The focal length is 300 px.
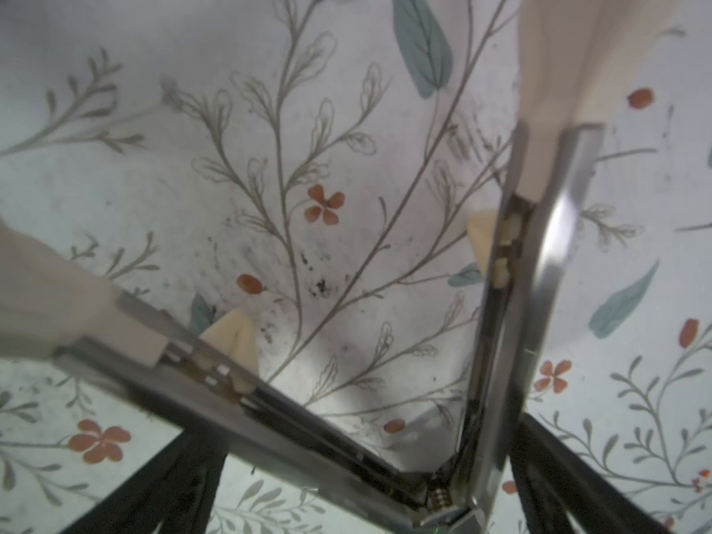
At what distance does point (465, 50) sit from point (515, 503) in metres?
0.161

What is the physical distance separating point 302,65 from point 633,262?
12.3cm

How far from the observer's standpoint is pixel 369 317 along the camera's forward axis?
0.329ft

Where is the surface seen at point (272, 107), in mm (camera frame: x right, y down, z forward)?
(-23, -41, 83)

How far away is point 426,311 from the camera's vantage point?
0.101m

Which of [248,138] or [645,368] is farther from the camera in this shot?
[645,368]

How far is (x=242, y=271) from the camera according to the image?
9.5 centimetres

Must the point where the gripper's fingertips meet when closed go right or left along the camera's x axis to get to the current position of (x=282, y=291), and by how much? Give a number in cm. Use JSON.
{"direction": "left", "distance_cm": 2.6}

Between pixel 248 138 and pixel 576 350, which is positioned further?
pixel 576 350

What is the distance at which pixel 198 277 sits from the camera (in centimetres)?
9.5

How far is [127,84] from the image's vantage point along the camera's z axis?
80mm

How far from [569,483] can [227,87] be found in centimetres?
12.6

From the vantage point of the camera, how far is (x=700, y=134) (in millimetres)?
90

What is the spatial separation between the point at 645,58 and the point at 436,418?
0.417 feet

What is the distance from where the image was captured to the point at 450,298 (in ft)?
0.327

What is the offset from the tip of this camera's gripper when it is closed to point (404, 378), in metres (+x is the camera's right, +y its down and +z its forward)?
(0.015, -0.011, 0.012)

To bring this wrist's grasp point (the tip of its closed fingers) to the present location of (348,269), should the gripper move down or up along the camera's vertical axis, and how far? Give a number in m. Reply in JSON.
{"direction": "up", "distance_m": 0.048}

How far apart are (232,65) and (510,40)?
3.03 inches

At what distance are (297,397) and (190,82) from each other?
96 millimetres

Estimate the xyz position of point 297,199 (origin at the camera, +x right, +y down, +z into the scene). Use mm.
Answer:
(-17, -19, 90)

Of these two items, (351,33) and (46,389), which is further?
(46,389)

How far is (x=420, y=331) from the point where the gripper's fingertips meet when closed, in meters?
0.034

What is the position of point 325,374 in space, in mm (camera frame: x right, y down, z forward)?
(-11, 35, 105)

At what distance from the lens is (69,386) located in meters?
0.102

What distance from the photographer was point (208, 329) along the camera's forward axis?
0.091 meters
